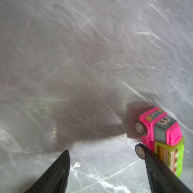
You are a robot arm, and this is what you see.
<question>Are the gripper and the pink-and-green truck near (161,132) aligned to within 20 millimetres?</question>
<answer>No.</answer>
